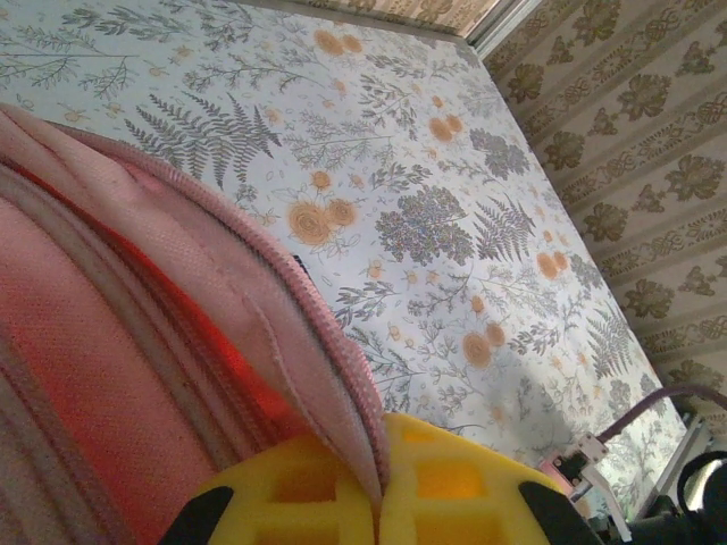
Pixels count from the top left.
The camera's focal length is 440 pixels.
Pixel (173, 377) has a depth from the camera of 99 millimeters.
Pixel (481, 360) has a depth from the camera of 468 millimeters.
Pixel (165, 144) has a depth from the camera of 363 millimeters.
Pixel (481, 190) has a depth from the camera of 596 millimeters.
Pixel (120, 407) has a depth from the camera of 97 millimeters.
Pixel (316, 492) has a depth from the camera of 73 millimeters.
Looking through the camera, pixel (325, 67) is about 519 millimeters away.
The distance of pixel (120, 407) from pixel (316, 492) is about 52 millimeters.
